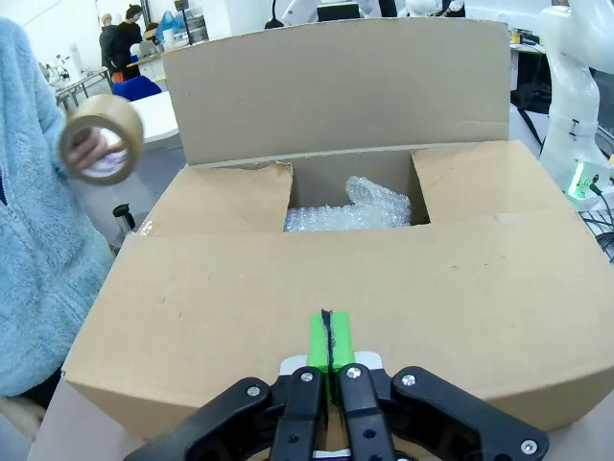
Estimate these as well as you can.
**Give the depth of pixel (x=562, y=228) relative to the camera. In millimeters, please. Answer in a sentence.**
In this image, the depth of pixel (x=562, y=228) is roughly 195 millimeters.

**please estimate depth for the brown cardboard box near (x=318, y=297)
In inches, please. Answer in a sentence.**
In this image, the depth of the brown cardboard box near (x=318, y=297) is roughly 7.3 inches.

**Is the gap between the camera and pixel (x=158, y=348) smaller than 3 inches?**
No.

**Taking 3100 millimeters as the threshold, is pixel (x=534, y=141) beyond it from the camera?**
No.

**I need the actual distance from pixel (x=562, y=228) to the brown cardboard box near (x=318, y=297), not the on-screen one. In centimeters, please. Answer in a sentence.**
The direct distance between pixel (x=562, y=228) and the brown cardboard box near (x=318, y=297) works out to 17.6 centimeters.

